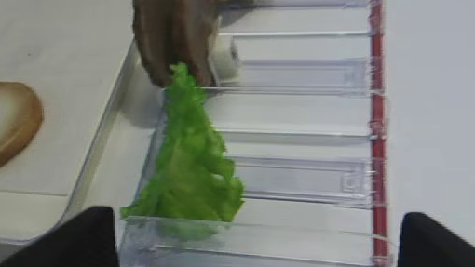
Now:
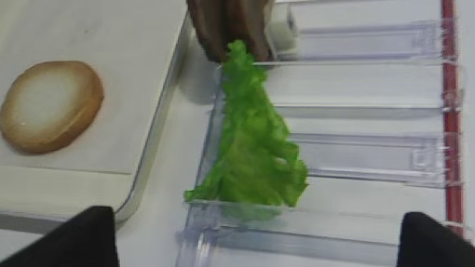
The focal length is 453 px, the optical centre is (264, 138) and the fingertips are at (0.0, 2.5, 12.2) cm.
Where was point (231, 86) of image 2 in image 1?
[172, 106]
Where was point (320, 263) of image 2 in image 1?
out of view
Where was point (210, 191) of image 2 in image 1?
[147, 208]
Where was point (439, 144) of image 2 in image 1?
[366, 168]
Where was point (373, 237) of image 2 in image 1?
[307, 255]
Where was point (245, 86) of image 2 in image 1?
[185, 104]
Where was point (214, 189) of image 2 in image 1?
[152, 207]
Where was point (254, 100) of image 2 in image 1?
[194, 118]
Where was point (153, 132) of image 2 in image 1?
[92, 154]
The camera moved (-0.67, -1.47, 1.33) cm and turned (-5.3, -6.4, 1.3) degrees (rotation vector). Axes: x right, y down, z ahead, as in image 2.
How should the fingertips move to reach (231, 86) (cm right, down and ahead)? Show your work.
Match in image 1: (172, 106)
Lens distortion: small
Corrected for the turn = (172, 106) rotated by (5.3, 6.4, -1.3) degrees = (222, 66)
Parallax in y = 66 - 86 = -20 px
Pixels from centre = 66 - 138 = -72 px
Depth = (focal length * move down - pixels from centre * move ahead) / parallax = (453 * (-1.47) - (-72) * 1.33) / (-20) = (-665.91 - (-95.76)) / (-20) = -570.15 / (-20) = 28.5 cm
Right of the camera = (x - centre x) * depth / focal length = (231 - 264) * 28.5 / 453 = -2.1 cm
Down from the camera = (y - centre y) * depth / focal length = (86 - 138) * 28.5 / 453 = -3.3 cm
Offset = (right, down, depth) - fingertips = (-2.1, -3.3, 28.5) - (0.0, 2.5, 12.2) = (-2.1, -5.8, 16.3) cm
Between the fingers? no
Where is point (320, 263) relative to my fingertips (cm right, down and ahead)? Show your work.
Match in image 1: out of view, so can't triangulate
Depth by eye ~ 29.9 cm
Right of the camera = (x - centre x) * depth / focal length = (320 - 264) * 29.9 / 453 = 3.7 cm
Down from the camera = (y - centre y) * depth / focal length = (263 - 138) * 29.9 / 453 = 8.3 cm
Offset = (right, down, depth) - fingertips = (3.7, 8.3, 29.9) - (0.0, 2.5, 12.2) = (3.7, 5.8, 17.7) cm
Between the fingers? no
